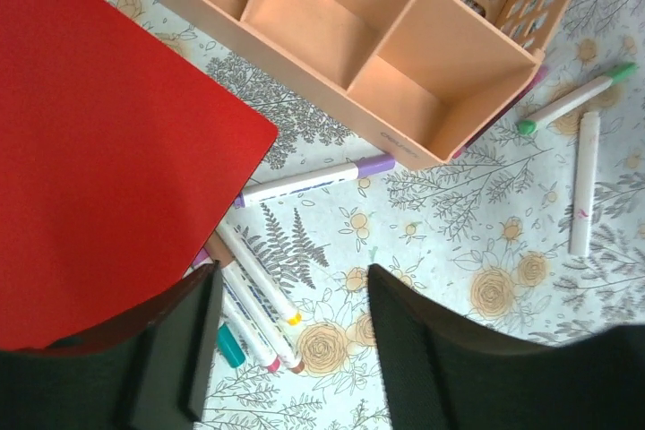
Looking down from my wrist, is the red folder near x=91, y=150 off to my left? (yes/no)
yes
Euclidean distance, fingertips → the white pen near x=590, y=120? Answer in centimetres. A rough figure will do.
32 cm
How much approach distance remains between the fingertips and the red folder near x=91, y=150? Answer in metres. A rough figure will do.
0.10 m
